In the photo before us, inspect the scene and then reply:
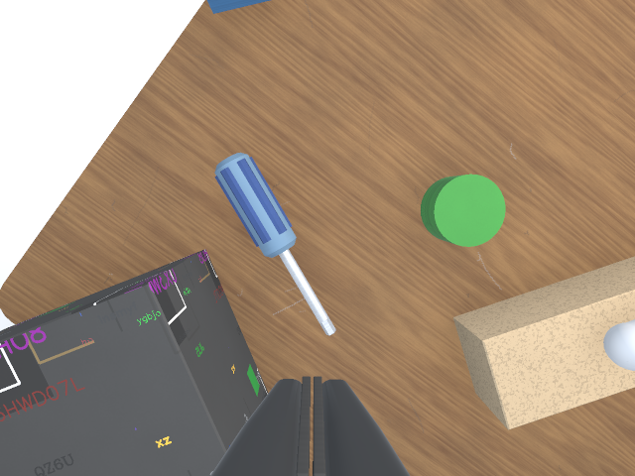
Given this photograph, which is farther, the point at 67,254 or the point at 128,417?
the point at 67,254

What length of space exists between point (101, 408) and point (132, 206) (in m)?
0.125

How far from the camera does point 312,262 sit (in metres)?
0.254

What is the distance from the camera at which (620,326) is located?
0.209 meters

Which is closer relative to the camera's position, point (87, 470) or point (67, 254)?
point (87, 470)

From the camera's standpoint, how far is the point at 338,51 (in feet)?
0.790

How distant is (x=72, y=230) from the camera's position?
0.806 ft

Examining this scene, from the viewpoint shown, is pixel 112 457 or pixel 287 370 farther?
pixel 287 370

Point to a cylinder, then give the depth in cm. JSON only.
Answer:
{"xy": [463, 209], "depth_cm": 22.8}

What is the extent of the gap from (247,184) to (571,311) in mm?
192

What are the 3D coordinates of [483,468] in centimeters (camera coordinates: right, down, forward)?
(11.5, 15.9, 27.5)

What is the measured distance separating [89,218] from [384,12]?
21.9 centimetres

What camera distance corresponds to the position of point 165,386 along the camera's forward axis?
0.526ft

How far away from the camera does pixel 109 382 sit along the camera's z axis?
0.522 ft

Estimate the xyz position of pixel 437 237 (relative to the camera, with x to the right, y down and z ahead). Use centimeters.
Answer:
(7.6, 0.0, 25.2)

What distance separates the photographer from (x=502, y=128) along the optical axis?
0.250 meters

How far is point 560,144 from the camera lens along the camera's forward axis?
0.253 metres

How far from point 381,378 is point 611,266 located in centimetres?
16.6

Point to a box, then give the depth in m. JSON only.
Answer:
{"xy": [128, 380], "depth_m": 0.159}

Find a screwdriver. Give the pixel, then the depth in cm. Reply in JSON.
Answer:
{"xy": [265, 221], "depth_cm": 22.7}
